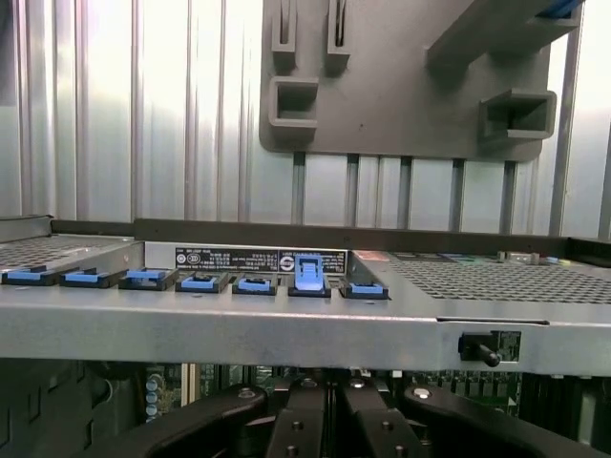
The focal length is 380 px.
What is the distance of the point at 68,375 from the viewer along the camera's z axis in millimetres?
187

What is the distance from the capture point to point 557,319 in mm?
120

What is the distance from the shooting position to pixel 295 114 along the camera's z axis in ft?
0.864

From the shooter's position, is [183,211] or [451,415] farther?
[183,211]

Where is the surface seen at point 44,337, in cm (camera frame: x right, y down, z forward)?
(-7.8, 3.1, 11.1)

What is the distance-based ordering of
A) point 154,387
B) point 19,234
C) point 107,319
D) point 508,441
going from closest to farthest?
1. point 508,441
2. point 107,319
3. point 19,234
4. point 154,387

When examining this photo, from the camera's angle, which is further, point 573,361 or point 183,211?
point 183,211

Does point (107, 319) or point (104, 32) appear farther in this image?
point (104, 32)

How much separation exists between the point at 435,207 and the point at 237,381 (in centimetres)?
19.3

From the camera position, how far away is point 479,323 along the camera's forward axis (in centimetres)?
11.6

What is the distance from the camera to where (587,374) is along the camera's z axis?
0.385ft

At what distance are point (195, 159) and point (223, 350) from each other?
19.1 centimetres

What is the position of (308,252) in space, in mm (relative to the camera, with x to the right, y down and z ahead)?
(3, 13, 265)

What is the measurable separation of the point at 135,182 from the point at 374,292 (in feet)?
0.689

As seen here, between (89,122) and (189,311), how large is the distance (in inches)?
8.72

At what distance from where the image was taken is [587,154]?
11.11 inches

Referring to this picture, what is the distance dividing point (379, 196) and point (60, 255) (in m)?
0.205

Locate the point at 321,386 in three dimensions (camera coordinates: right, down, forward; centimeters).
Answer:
(0.5, 4.4, 10.8)

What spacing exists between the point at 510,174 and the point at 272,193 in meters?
0.180

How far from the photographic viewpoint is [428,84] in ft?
0.882

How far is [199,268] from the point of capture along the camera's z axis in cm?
26.4

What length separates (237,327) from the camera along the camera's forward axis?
0.369ft

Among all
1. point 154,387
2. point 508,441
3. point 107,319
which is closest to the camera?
point 508,441
